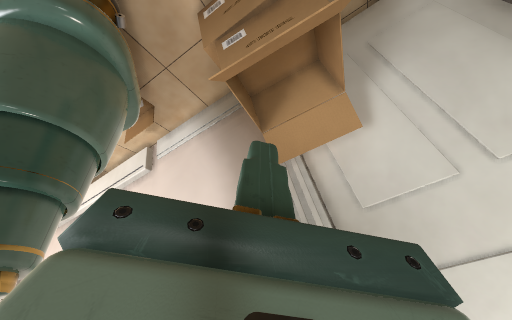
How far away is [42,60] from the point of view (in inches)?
17.03

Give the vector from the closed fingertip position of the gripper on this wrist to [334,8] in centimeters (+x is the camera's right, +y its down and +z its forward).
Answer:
(13.9, -27.2, 20.5)

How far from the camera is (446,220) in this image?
0.48m

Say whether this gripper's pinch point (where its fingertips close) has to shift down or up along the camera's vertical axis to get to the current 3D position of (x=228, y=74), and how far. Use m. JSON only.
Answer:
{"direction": "up", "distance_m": 0.181}

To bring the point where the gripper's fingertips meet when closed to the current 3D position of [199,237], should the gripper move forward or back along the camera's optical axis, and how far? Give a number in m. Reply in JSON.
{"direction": "back", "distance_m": 0.098}

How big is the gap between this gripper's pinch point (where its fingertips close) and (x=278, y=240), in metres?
0.10

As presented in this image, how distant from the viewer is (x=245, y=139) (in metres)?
0.90

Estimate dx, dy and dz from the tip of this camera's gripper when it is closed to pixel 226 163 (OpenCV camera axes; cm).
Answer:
(-14.0, 2.1, 74.6)

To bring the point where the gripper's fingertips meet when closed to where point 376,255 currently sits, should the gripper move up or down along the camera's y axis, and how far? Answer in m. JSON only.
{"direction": "down", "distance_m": 0.036}

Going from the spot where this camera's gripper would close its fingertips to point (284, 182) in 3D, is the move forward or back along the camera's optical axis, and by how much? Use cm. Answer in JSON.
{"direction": "back", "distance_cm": 4.4}

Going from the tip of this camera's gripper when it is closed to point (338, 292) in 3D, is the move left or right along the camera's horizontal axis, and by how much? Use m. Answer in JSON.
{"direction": "right", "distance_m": 0.017}

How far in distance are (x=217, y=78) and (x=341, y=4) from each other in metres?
0.27

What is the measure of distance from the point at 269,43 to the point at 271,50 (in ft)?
0.27

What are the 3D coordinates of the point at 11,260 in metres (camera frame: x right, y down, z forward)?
(-0.406, 0.167, 0.323)

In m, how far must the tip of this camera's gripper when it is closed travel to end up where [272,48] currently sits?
0.34

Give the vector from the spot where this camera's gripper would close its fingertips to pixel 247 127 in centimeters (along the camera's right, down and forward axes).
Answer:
(-4.5, -14.9, 77.3)

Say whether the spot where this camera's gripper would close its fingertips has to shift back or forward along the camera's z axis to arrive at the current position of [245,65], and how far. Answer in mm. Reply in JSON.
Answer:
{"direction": "forward", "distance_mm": 278}

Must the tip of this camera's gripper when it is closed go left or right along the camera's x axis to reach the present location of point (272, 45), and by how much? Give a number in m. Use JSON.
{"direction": "right", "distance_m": 0.028}

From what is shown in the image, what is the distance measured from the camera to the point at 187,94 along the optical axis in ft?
3.37
